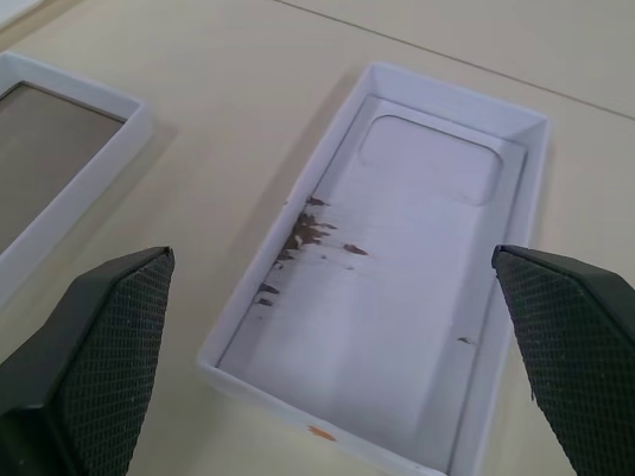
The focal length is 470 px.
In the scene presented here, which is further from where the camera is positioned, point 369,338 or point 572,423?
point 369,338

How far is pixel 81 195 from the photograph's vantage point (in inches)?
7.78

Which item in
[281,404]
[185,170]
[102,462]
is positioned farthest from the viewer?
[185,170]

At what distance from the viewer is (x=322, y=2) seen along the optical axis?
304 millimetres

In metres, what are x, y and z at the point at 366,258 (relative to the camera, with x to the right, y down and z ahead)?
(0.021, 0.009, 0.205)

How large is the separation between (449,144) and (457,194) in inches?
1.25

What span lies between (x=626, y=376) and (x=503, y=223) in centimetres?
16.2

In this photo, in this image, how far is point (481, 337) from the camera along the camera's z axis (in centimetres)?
18.9

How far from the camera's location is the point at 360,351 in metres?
0.182

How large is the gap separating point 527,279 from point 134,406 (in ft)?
0.245

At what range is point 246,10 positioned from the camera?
296 millimetres

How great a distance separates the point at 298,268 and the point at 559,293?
0.129 m

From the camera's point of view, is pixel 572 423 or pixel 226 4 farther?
pixel 226 4

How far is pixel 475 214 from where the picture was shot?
0.729 ft

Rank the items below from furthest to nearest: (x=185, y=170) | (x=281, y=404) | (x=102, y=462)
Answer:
(x=185, y=170) → (x=281, y=404) → (x=102, y=462)

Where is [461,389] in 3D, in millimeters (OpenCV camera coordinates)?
(53, 56, 177)

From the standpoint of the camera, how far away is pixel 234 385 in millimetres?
160

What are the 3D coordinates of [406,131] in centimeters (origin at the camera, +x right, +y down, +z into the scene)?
(4.6, -5.6, 24.5)

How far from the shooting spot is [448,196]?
0.227 meters

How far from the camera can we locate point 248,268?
18.5 centimetres

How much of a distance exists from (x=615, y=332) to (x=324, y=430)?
11.1cm

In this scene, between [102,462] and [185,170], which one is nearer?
[102,462]

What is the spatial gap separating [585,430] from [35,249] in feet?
0.626
